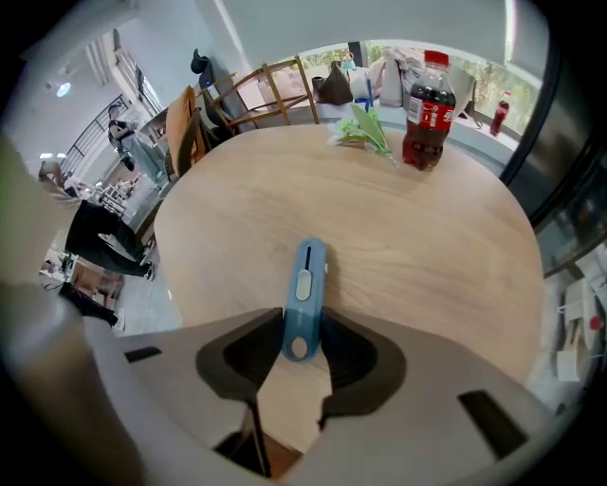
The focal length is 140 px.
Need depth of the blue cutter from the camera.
11.7 cm
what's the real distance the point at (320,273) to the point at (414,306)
8.8 cm
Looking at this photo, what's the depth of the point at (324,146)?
25.2 cm
